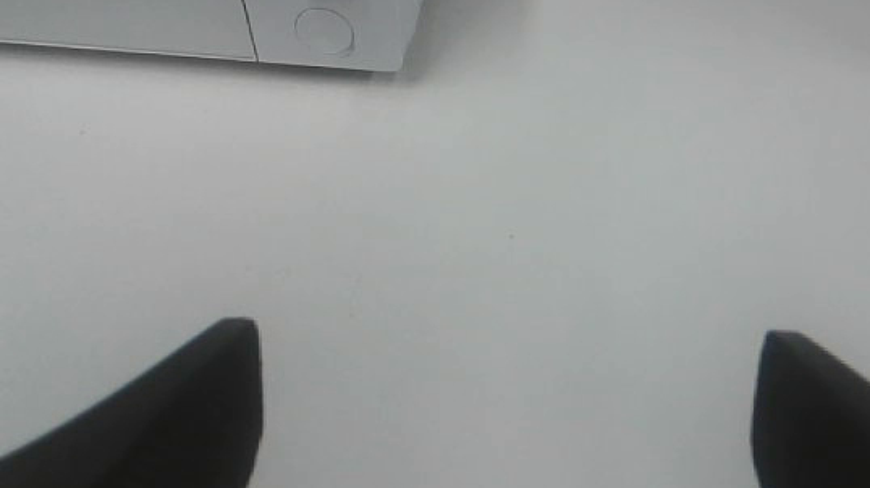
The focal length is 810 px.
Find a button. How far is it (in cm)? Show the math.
Location: (325, 31)
Endpoints: (296, 31), (353, 31)
Span in the image = 353 - 296 = 57 px
Real span ≈ 3.5 cm
Distance from the camera = focal length · real span / span in the image = 810 · 3.5 / 57 = 49.7 cm
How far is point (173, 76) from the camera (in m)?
0.523
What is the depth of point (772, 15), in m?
0.599
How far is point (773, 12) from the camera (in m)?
0.602
